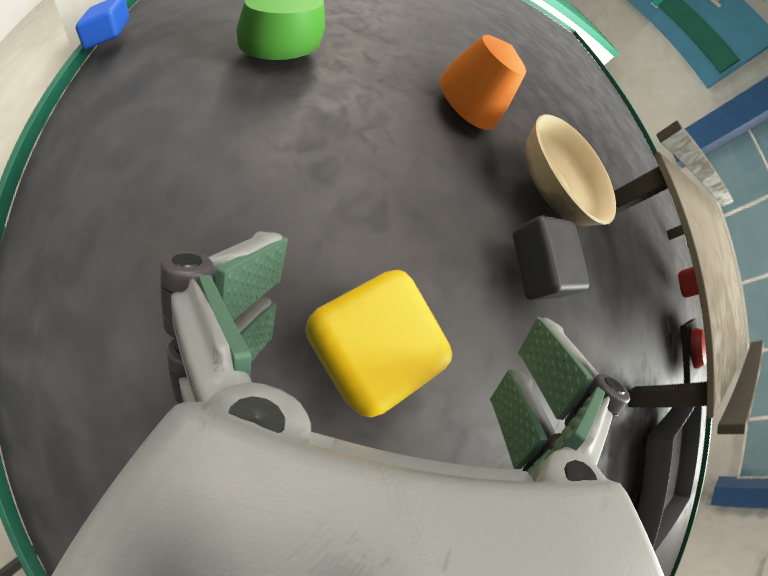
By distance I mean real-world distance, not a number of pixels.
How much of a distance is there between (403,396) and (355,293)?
54mm

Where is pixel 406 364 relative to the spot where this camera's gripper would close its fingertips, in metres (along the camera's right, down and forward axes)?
(0.003, 0.018, 0.008)

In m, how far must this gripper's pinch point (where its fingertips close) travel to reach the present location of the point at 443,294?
0.098

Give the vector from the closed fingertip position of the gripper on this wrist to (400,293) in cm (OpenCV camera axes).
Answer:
(0.0, -1.6, 1.5)

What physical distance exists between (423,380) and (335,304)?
0.056m

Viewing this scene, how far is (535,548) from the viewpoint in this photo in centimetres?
2.3

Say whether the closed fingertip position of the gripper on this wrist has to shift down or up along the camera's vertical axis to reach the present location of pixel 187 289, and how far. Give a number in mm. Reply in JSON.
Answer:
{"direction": "up", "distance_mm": 18}

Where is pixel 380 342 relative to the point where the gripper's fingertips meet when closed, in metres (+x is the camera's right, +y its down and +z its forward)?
(-0.009, 0.007, 0.007)

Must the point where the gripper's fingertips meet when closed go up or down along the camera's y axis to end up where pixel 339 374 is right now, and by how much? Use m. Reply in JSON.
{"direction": "down", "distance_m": 0.021}

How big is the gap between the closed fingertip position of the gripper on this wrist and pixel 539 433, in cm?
7.2

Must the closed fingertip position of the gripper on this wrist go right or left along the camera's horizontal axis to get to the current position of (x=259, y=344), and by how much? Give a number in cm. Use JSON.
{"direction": "left", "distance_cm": 6.1}

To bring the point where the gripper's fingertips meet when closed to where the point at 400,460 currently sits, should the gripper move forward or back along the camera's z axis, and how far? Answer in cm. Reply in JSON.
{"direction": "back", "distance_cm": 8.7}

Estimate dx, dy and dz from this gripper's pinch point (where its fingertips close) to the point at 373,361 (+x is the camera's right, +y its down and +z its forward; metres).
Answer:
(-0.012, 0.015, 0.004)

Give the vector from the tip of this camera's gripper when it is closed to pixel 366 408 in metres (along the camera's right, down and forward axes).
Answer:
(-0.016, 0.037, 0.000)

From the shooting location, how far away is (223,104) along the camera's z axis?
19.6 centimetres

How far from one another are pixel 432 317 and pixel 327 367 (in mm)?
58

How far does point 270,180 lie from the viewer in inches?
7.68

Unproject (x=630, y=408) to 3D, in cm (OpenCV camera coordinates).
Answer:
(32.7, 16.0, 27.6)

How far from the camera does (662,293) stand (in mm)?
373

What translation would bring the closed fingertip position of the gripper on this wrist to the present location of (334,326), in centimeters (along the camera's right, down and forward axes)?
(-2.9, -0.1, 0.2)
